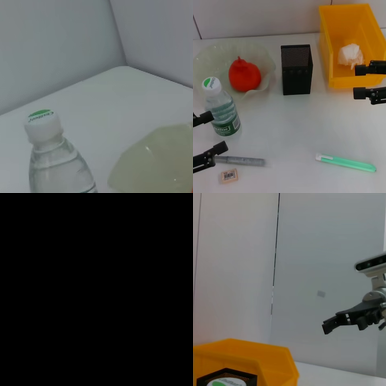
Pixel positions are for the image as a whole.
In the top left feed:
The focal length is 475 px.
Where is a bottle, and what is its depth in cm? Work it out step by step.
Position in the image: (64, 186)
Opposite edges: (29, 183), (88, 167)
Apparent span = sqrt((88 - 29)^2 + (183 - 167)^2) = 61 px
Physical span ≈ 5.6 cm
Depth = focal length * physical span / apparent span = 475 * 5.6 / 61 = 43.6 cm
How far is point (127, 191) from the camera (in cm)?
51.8
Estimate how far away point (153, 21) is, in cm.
85.6
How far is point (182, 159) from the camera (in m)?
0.569
